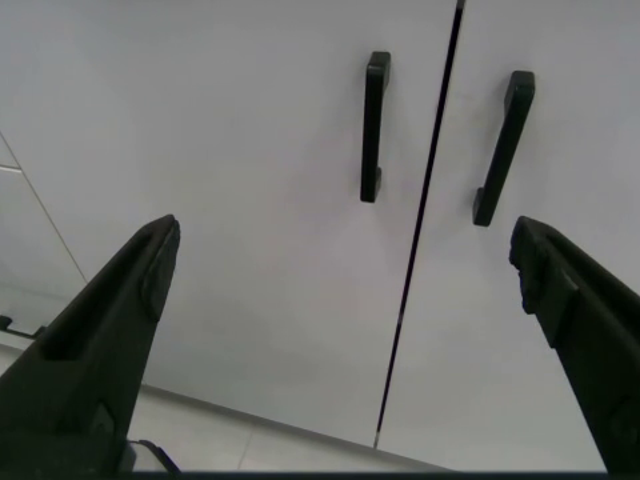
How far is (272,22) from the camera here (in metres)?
0.264

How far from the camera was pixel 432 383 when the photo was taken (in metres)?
0.494

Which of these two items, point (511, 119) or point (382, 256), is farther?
point (382, 256)

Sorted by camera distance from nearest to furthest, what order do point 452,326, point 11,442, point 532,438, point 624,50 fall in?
point 11,442, point 624,50, point 452,326, point 532,438

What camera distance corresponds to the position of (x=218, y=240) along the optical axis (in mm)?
424

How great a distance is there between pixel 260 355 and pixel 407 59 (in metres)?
0.418

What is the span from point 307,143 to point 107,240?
0.284 m

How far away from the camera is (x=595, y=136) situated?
0.862 ft

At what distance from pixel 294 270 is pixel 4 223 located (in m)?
0.367

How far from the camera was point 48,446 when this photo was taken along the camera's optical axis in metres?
0.061

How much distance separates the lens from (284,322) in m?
0.493

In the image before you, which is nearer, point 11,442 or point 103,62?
point 11,442

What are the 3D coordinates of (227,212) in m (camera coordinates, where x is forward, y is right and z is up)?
(0.393, -0.084, 0.025)

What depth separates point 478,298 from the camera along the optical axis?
0.385m

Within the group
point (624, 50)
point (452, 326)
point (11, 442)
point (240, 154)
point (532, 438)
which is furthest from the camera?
point (532, 438)

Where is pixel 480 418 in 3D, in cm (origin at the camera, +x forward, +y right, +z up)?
(51.9, 19.0, -21.1)

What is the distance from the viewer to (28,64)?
1.110ft

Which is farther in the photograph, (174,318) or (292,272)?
(174,318)

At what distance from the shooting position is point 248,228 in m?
0.401

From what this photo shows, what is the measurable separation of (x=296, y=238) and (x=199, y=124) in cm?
12.7

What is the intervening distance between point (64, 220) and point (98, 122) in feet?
0.554

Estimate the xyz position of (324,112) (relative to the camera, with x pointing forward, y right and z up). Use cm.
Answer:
(29.8, 0.3, 8.7)
